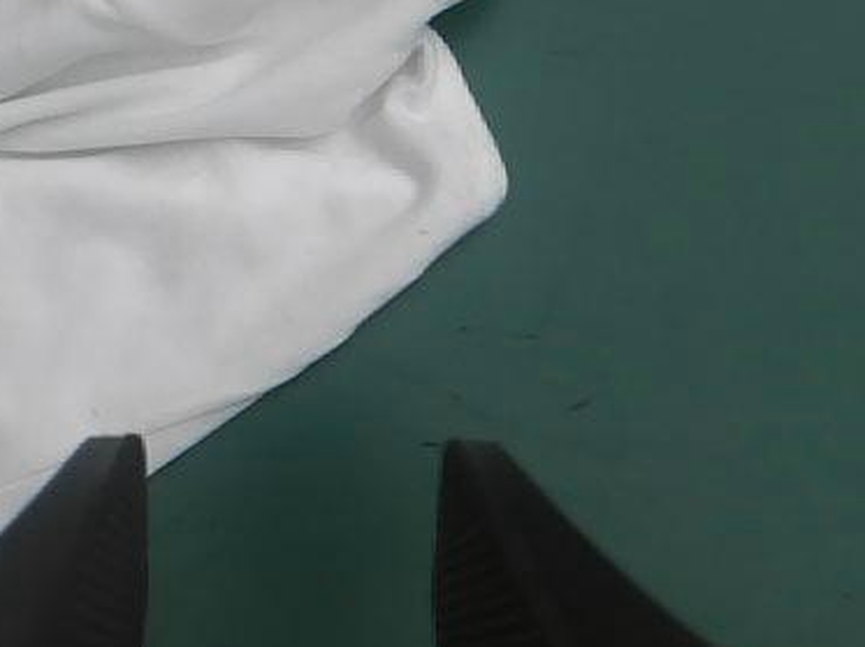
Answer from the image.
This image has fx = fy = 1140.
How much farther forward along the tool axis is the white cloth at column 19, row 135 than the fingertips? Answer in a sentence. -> For the fingertips to be even with the white cloth at column 19, row 135, the arm must advance 220 mm.
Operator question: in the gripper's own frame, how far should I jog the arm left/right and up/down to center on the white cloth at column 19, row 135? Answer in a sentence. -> The sideways and vertical offset from the gripper's axis to the white cloth at column 19, row 135 is 78 mm to the left and 23 mm down.
